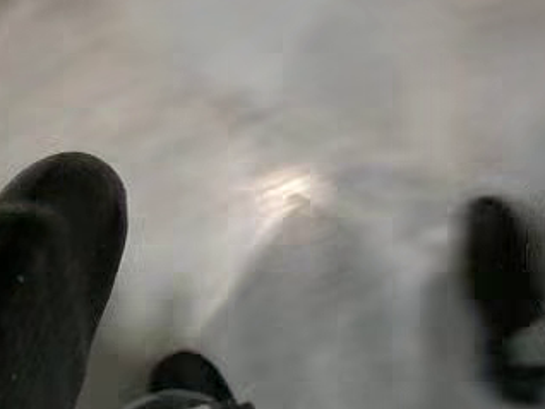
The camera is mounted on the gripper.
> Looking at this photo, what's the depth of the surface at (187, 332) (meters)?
0.653 meters
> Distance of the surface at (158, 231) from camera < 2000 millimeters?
yep
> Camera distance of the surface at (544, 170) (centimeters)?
70.6 centimeters
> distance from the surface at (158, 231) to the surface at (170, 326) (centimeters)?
8.6 centimeters
